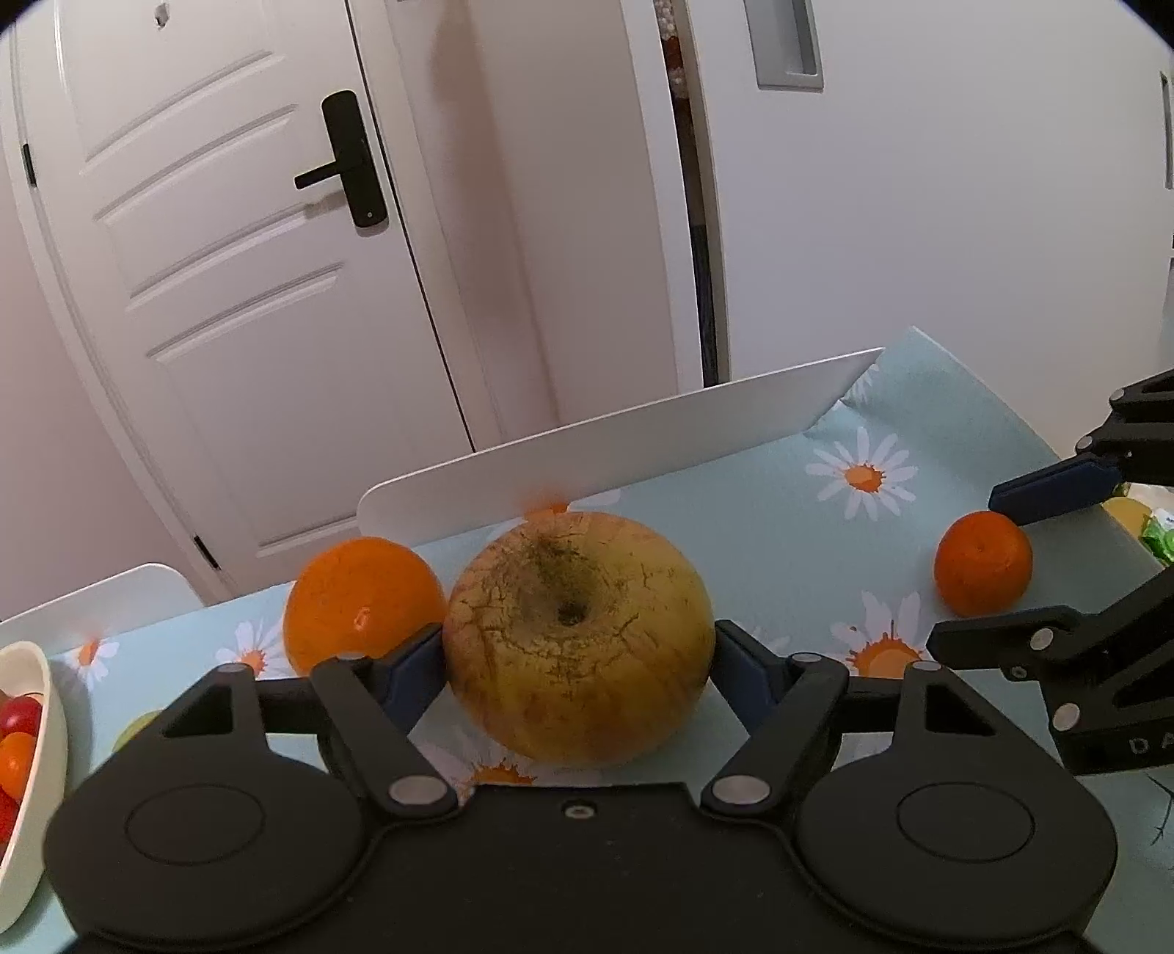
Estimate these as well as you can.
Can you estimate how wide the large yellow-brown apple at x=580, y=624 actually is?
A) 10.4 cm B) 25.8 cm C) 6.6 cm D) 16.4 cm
C) 6.6 cm

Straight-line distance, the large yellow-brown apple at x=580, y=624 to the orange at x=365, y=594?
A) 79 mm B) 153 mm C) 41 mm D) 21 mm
A) 79 mm

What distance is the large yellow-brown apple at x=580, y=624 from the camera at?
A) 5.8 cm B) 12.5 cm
B) 12.5 cm

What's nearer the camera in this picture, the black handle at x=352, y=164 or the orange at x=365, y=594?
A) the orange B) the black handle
A) the orange

